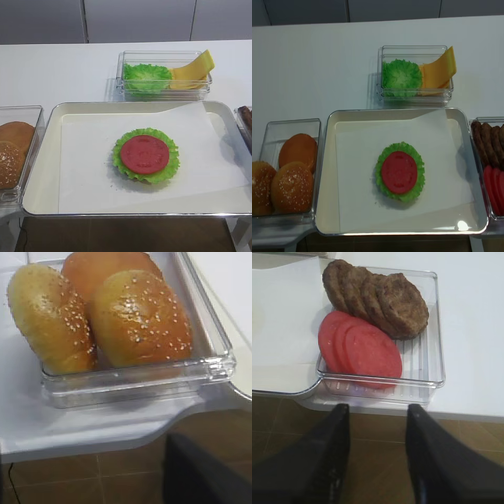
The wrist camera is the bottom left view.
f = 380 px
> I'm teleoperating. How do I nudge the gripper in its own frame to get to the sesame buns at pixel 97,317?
right 13 mm; up 22 mm; forward 146 mm
